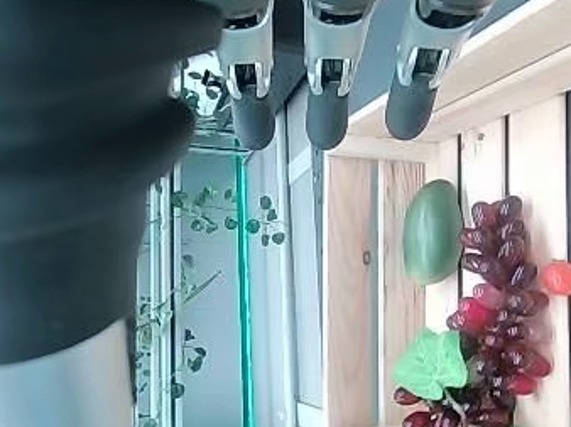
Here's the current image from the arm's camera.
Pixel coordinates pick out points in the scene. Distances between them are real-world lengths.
distance between point x=169, y=5 and point x=483, y=203 ... 16 inches
point x=239, y=53 distance from point x=338, y=399 ... 17 inches
viewer distance to point x=516, y=355 ... 16 inches
spatial distance point x=516, y=355 to point x=63, y=275 ... 16 inches
measured depth of point x=333, y=245 ... 22 inches
farther from camera (point x=169, y=5 vs point x=239, y=53) ... point x=239, y=53
